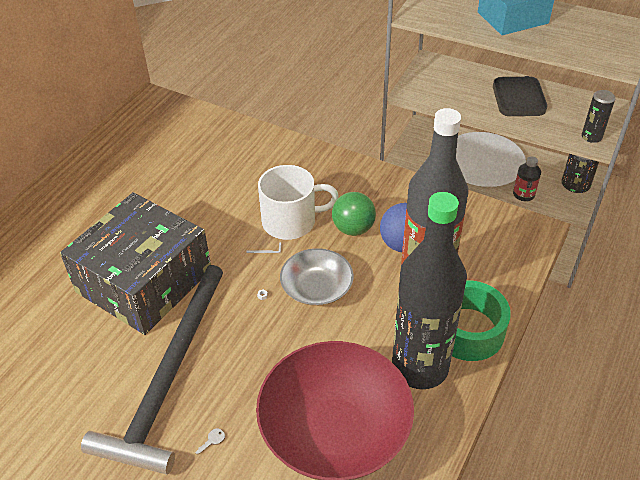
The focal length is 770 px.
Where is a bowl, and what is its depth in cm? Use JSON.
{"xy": [316, 276], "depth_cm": 111.6}
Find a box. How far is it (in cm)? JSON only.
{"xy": [137, 261], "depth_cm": 102.9}
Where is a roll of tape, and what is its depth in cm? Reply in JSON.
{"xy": [494, 311], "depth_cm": 104.4}
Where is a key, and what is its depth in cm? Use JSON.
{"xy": [212, 440], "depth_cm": 94.1}
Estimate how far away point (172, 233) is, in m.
1.06
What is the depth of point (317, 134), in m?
2.78
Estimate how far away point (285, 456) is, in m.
0.90
